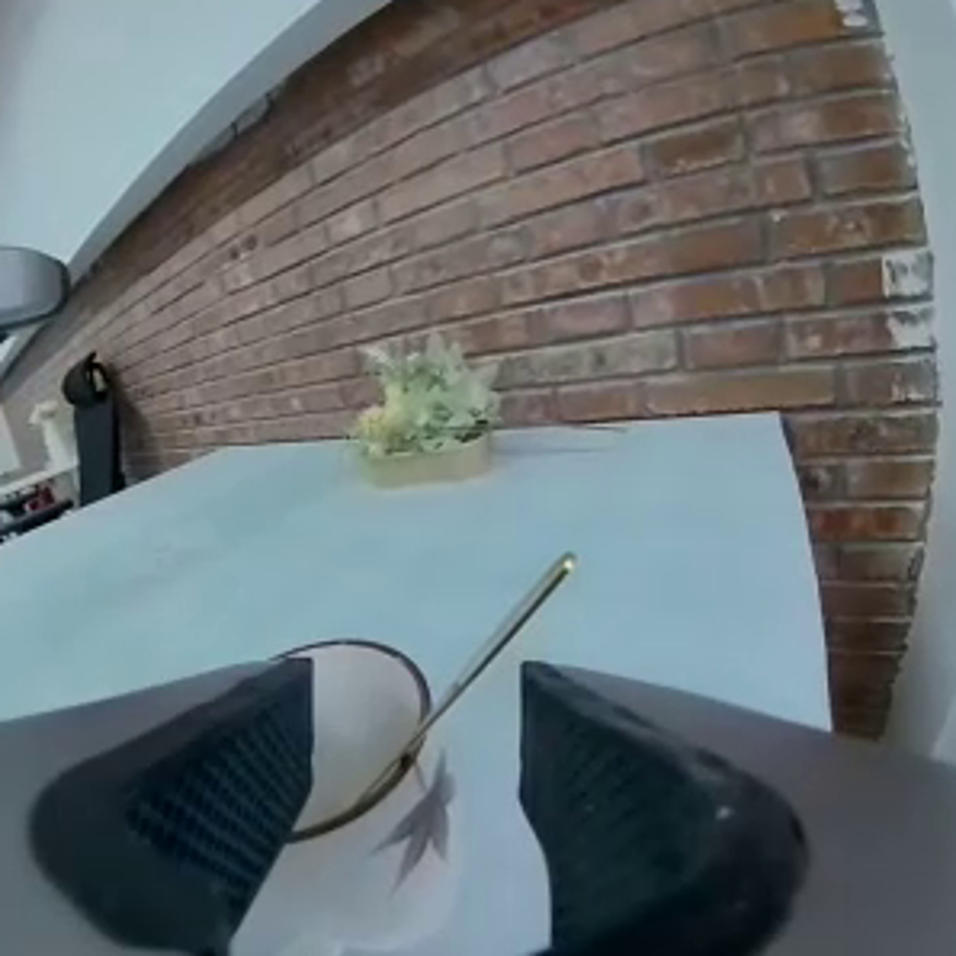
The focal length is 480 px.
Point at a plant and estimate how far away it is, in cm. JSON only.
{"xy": [437, 405], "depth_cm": 58.2}
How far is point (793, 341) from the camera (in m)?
0.477
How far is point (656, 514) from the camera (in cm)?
38.3
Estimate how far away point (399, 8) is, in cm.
60.8
